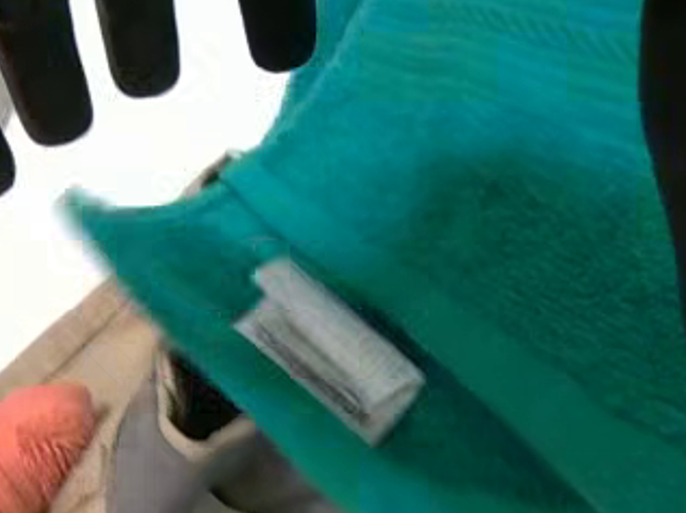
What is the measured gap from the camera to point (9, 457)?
0.220 metres

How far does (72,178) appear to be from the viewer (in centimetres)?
53.0

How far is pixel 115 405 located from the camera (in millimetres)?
262

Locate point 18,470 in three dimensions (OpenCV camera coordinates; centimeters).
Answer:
(-8.8, 5.8, 22.1)

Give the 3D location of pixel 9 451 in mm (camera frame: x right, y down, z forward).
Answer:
(-90, 53, 221)

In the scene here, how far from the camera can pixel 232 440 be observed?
188 mm

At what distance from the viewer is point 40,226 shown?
1.762 feet

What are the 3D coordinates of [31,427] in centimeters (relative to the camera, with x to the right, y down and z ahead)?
(-8.7, 4.7, 22.7)

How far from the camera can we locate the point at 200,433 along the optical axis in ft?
0.623

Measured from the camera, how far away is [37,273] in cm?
51.3

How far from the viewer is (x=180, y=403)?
19.0cm

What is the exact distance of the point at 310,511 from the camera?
219 mm
